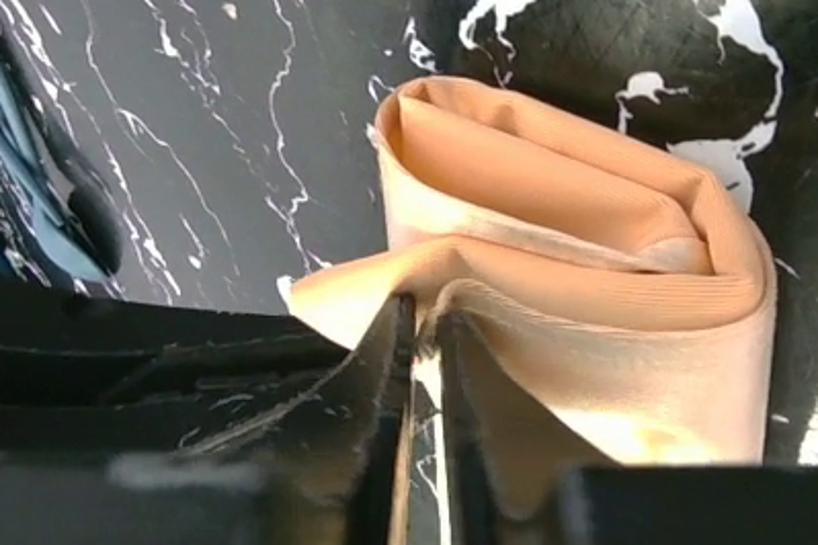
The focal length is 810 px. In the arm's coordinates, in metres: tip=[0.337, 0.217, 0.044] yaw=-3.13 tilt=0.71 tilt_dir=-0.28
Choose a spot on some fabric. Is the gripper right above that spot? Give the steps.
Fabric: pixel (605, 265)
Where the gripper would land: (425, 322)
Offset right in the image ~ 0.028 m
Offset up in the image ~ 0.023 m
Image right, in the arm's axes = (cos(yaw), sin(yaw)) = (cos(-3.13), sin(-3.13)) = (-1.000, -0.012)
Image up, in the arm's axes = (-sin(yaw), cos(yaw)) = (0.012, -1.000)
Move = offset right * image right + offset up * image up = 0.028 * (-1.000, -0.012) + 0.023 * (0.012, -1.000) = (-0.028, -0.023) m
Goal = tip + move = (0.337, 0.217) + (-0.028, -0.023) = (0.309, 0.194) m
Length of the move = sqrt((-0.028)**2 + (-0.023)**2) = 0.036 m
Lined up (within 0.02 m)? 0.036 >= 0.02, so no
